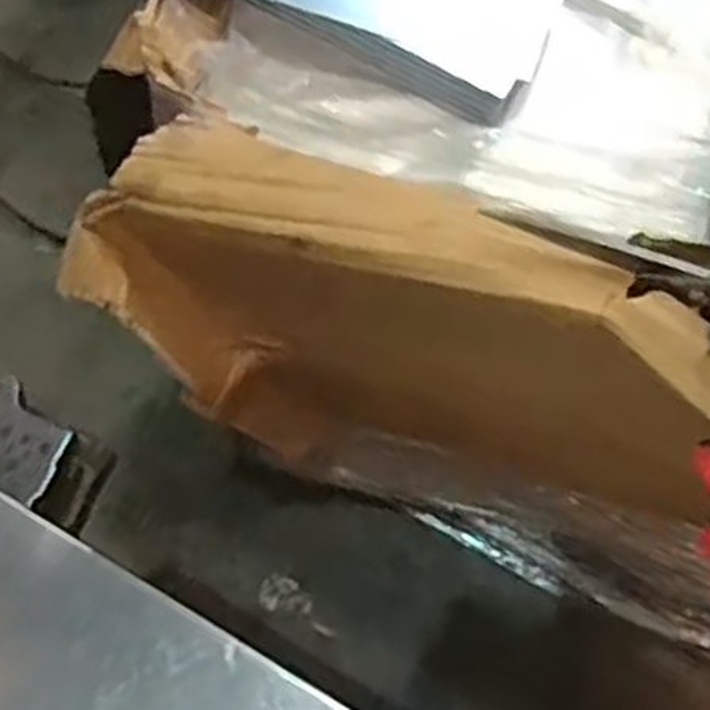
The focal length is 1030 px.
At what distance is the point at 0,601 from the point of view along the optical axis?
587 millimetres

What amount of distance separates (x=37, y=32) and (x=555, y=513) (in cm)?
97.5

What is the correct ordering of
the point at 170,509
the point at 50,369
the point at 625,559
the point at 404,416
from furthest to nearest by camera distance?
the point at 50,369 → the point at 170,509 → the point at 625,559 → the point at 404,416

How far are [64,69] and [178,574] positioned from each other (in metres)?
0.76

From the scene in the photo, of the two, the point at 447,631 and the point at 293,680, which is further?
the point at 447,631

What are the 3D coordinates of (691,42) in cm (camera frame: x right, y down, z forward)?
(20.8, -19.4, 61.5)

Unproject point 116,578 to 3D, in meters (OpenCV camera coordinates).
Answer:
(-0.132, 0.124, 0.598)

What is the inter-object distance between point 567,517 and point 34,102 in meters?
0.82

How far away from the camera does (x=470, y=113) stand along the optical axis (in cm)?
59.3

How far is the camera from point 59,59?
1.44 m

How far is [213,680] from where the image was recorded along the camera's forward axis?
0.57 m

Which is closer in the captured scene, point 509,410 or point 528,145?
point 528,145

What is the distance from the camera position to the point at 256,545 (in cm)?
108.2

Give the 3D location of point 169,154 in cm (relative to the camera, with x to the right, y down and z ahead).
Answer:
(-9.8, -10.6, 54.9)

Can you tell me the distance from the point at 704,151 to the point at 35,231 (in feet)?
2.90

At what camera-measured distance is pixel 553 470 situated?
793 mm

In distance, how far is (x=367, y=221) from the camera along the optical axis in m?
0.51

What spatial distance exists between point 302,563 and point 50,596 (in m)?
0.51

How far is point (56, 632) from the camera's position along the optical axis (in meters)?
0.59

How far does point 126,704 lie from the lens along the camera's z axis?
575mm

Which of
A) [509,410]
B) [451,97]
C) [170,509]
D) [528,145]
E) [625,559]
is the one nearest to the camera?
[528,145]

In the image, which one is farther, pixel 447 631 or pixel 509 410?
pixel 447 631

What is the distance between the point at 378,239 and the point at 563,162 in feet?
0.36
